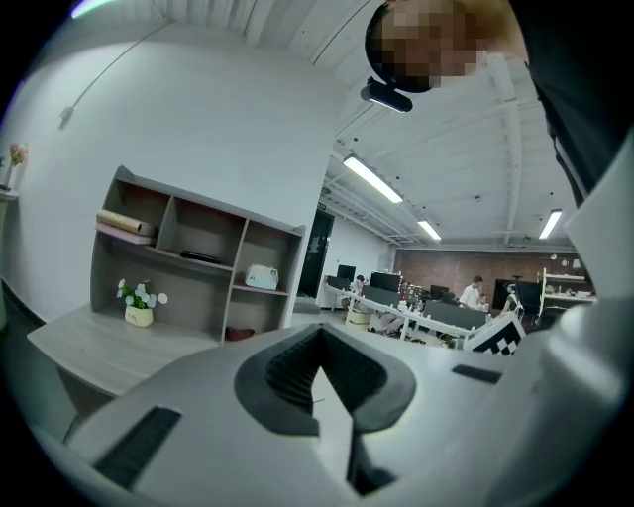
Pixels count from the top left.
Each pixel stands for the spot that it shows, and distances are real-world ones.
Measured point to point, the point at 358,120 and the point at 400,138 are 56 centimeters apart.
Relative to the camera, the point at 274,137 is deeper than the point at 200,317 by 13 centimeters.
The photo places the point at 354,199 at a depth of 314 centimeters.
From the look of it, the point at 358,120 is 135 centimeters from the camera.
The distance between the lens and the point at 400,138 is 141 centimeters.
